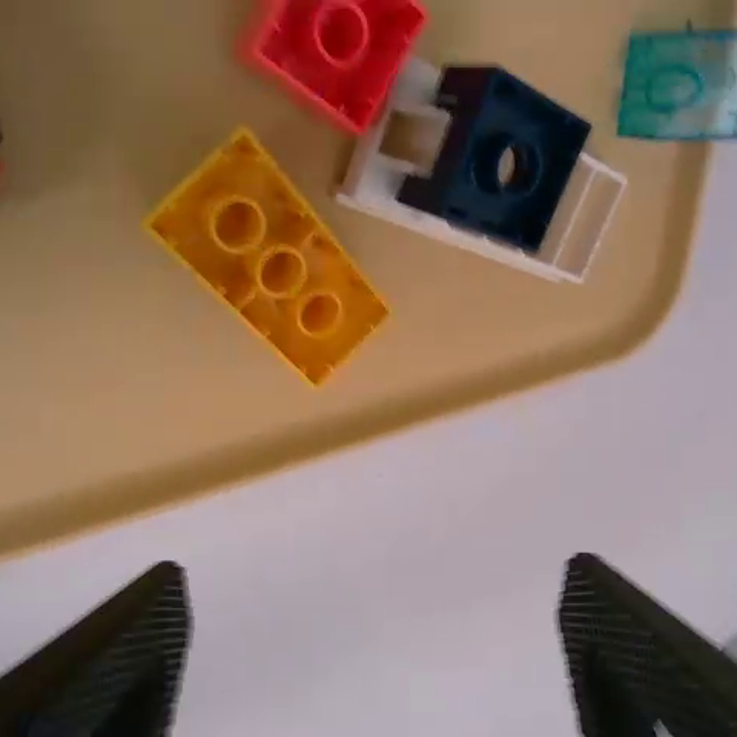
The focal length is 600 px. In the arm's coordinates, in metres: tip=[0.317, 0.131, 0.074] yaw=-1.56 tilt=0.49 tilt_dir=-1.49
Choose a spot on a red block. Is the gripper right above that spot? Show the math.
Red block: pixel (338, 52)
Where the gripper would land: (212, 365)
Offset right in the image ≈ 0.034 m
Offset up in the image ≈ 0.082 m
Image right, in the arm's axes = (cos(yaw), sin(yaw)) = (cos(-1.56), sin(-1.56)) = (0.011, -1.000)
Image up, in the arm's axes = (-sin(yaw), cos(yaw)) = (1.000, 0.011)
Move = offset right × image right + offset up × image up = 0.034 × (0.011, -1.000) + 0.082 × (1.000, 0.011) = (0.082, -0.033) m
New position = tip + move = (0.317, 0.131) + (0.082, -0.033) = (0.399, 0.098) m
Distance to move = √(0.082² + (-0.033)²) = 0.088 m
Lined up (within 0.02 m)? 0.088 ≥ 0.02, so no
